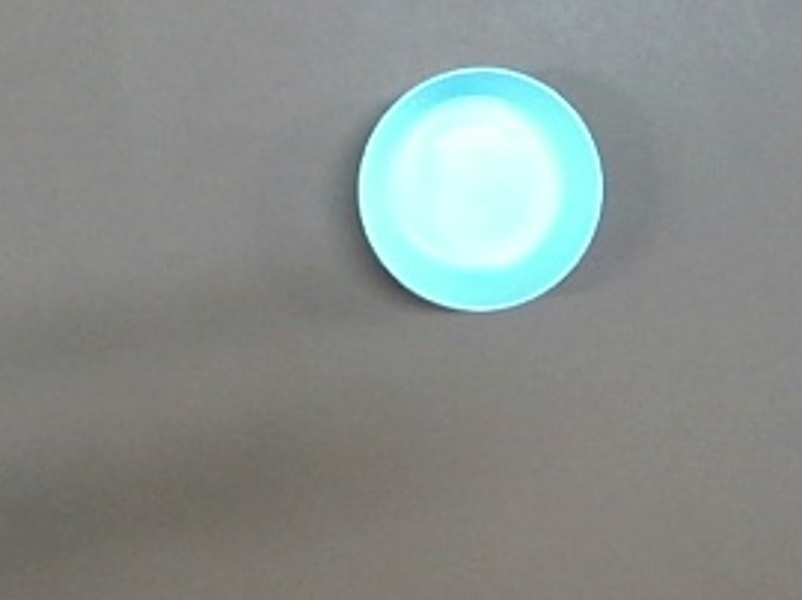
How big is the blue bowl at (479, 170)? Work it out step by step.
Actual size ≈ 12.1 cm
Edge pixels: (481, 69), (481, 310)
Size in the image = 310 - 69 = 241 px
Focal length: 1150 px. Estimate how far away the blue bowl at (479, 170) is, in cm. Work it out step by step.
Depth = focal length * actual size / size in the image = 1150 * 12.1 / 241 = 57.7 cm
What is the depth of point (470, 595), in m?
0.632
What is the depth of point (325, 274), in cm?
61.2
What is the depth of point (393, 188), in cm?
58.7
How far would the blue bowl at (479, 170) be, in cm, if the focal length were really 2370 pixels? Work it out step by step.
Depth = focal length * actual size / size in the image = 2370 * 12.1 / 241 = 119.0 cm
